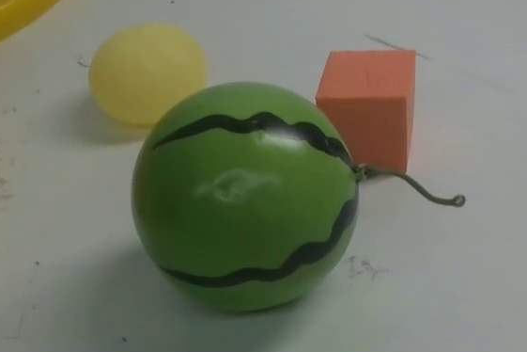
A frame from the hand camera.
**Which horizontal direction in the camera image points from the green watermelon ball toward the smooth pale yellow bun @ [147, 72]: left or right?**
left

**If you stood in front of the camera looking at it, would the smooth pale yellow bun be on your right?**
yes

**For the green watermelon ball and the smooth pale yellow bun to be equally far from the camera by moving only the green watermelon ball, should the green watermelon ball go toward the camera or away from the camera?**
away from the camera

